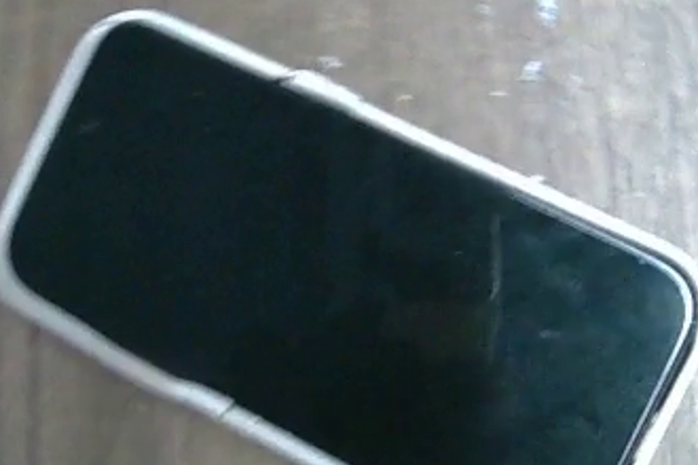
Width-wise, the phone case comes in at 78 mm.
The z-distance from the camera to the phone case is 187 mm.
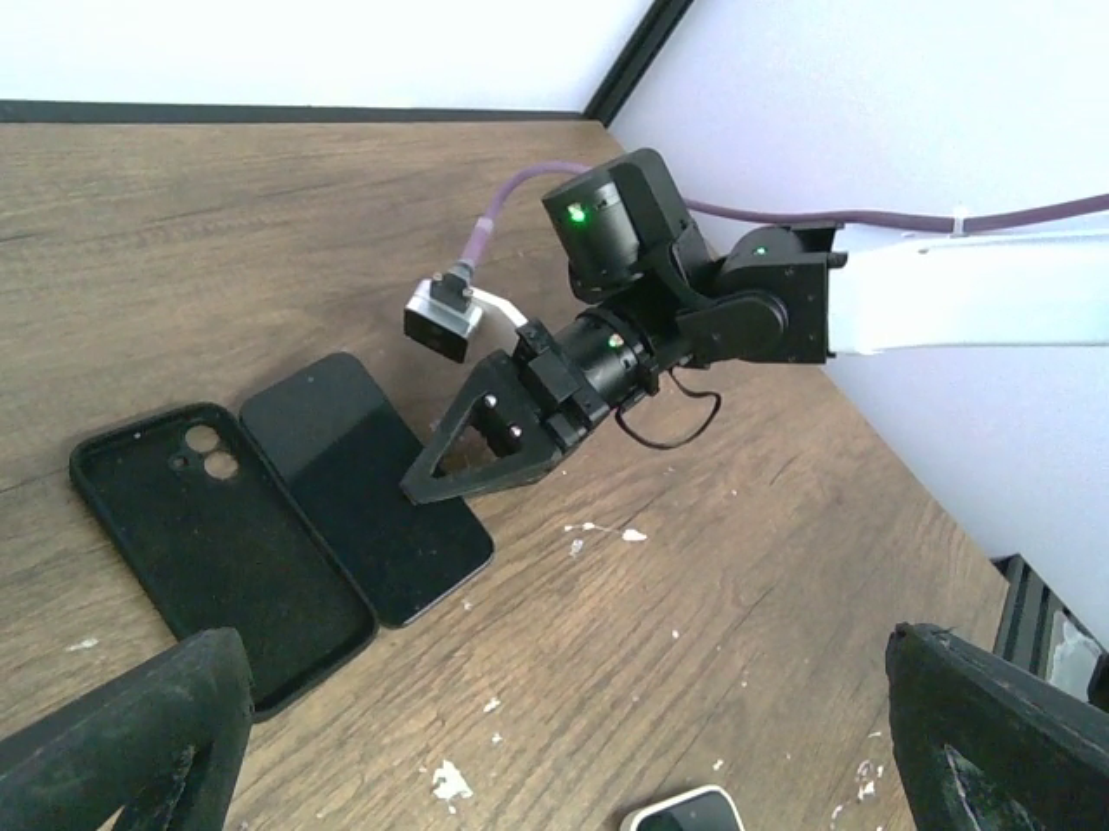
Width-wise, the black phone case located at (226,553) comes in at 75 mm.
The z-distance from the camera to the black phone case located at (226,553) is 315 mm.
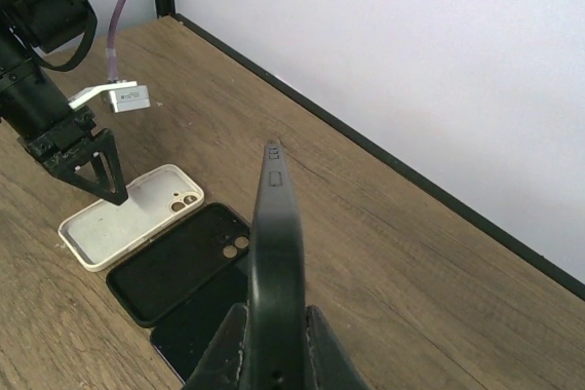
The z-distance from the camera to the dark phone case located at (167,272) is 413 mm.
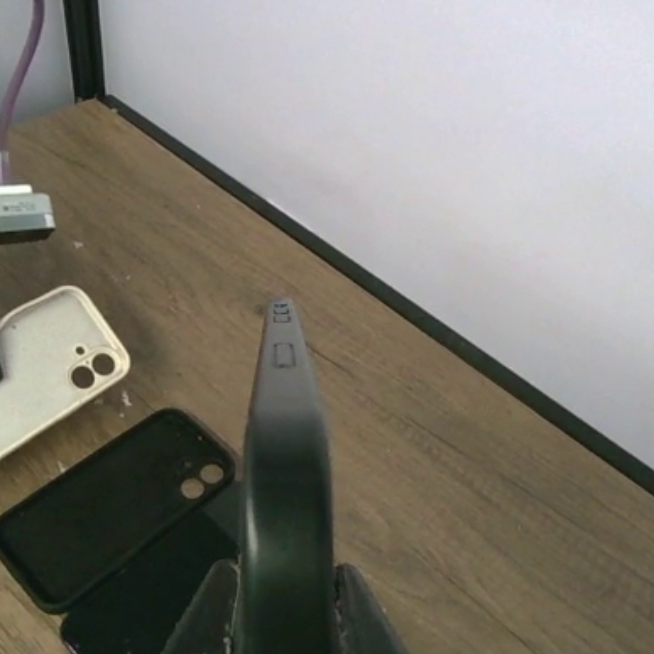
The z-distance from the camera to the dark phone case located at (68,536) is 408 mm.
